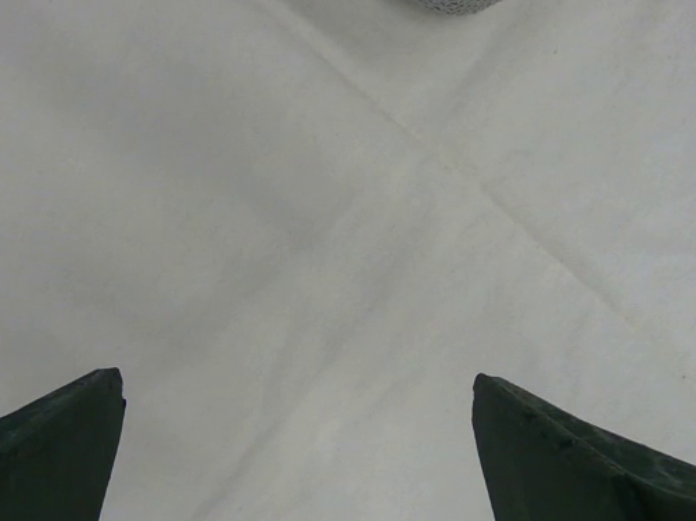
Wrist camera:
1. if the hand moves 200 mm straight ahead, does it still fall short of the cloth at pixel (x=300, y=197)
No
